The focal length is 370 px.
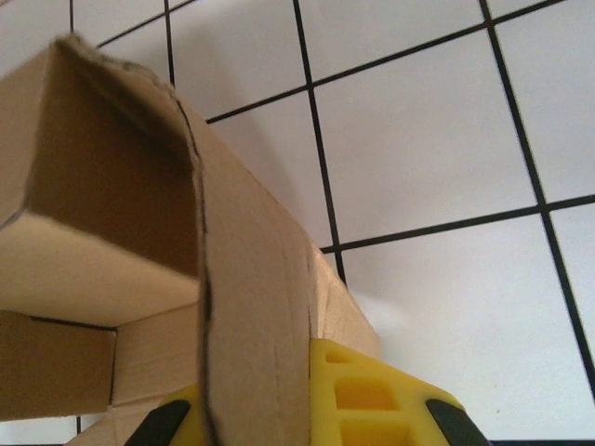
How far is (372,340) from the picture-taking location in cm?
17.6

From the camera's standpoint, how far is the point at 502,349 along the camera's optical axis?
166mm

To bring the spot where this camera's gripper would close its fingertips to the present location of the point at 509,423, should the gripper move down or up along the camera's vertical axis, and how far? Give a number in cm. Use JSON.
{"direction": "down", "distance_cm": 5.3}

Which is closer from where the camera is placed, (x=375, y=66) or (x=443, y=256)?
(x=443, y=256)

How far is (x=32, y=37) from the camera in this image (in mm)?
333

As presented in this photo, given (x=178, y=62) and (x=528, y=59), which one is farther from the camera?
(x=178, y=62)

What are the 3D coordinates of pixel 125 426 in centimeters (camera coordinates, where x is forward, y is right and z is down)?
(20.5, -9.7, 11.3)

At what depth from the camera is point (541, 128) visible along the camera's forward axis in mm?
173

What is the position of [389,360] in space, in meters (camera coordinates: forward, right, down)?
(0.183, 0.046, 0.067)

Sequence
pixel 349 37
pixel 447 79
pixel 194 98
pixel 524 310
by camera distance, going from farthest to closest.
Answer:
pixel 194 98 → pixel 349 37 → pixel 447 79 → pixel 524 310

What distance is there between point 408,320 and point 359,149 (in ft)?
0.311

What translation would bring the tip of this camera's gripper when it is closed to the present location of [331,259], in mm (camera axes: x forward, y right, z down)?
(109, 17, -16)

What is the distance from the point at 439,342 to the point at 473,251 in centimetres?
4.7

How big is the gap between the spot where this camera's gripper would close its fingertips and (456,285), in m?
0.113

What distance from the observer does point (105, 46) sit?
294mm

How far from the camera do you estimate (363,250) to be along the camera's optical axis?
19.6 cm

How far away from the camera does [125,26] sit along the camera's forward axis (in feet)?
0.951

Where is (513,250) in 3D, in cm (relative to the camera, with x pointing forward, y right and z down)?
(17.0, 10.1, 1.1)

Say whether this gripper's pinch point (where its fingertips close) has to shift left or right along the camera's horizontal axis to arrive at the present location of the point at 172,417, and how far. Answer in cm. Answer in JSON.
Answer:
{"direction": "left", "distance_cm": 2.2}

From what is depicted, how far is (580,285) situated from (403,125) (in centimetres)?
11.1

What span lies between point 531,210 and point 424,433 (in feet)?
0.503

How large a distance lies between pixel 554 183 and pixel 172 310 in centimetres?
20.0

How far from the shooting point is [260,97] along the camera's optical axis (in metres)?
0.233

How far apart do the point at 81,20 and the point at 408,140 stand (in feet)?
0.983

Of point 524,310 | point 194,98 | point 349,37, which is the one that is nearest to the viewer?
point 524,310

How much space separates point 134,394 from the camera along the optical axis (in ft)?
0.675

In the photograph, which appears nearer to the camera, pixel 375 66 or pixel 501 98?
pixel 501 98
